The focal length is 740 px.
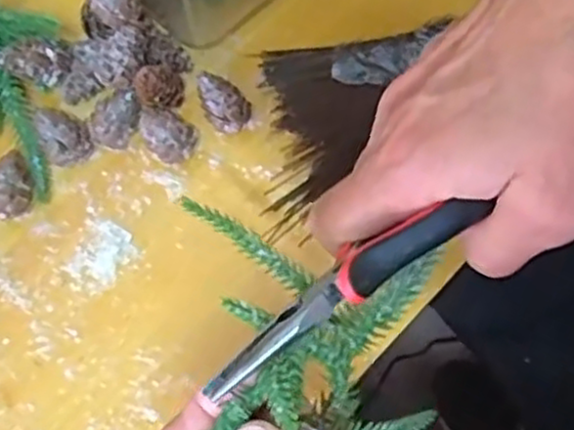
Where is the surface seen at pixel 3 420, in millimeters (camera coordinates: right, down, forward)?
(-131, 95, 347)

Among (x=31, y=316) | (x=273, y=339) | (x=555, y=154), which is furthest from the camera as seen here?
(x=31, y=316)

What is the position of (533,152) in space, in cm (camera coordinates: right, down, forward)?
(6.4, -1.6, 19.0)

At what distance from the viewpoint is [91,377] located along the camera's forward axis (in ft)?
1.156

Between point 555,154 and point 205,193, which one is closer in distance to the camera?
point 555,154

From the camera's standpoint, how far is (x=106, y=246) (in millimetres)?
376

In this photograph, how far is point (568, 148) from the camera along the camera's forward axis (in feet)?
0.614

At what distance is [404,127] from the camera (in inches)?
8.59

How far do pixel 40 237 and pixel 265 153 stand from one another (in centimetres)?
12.3

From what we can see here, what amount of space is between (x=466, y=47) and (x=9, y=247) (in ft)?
0.863

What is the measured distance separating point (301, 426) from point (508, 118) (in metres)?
0.108

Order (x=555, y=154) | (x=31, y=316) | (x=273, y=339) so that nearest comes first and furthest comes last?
(x=555, y=154)
(x=273, y=339)
(x=31, y=316)

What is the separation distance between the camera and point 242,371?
0.691 ft

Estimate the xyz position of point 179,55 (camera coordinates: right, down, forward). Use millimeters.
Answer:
(-58, -86, 402)

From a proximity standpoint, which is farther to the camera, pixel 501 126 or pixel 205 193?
pixel 205 193

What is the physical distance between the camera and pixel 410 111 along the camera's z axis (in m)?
0.218

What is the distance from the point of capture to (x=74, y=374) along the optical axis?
0.353m

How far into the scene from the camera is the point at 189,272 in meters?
0.369

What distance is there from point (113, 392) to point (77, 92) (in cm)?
15.8

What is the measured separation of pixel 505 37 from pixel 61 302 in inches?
10.07

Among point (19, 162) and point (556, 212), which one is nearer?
point (556, 212)

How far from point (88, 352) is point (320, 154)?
6.00 inches

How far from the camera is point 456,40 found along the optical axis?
218 mm
